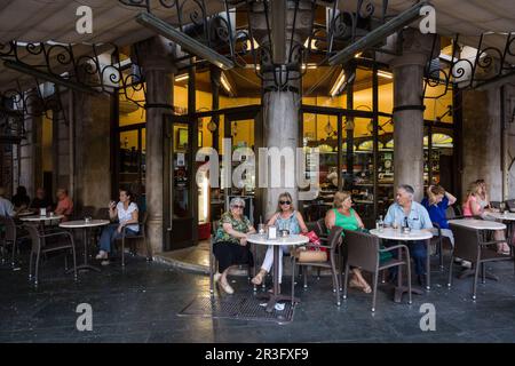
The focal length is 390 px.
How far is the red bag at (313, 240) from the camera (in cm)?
519.5
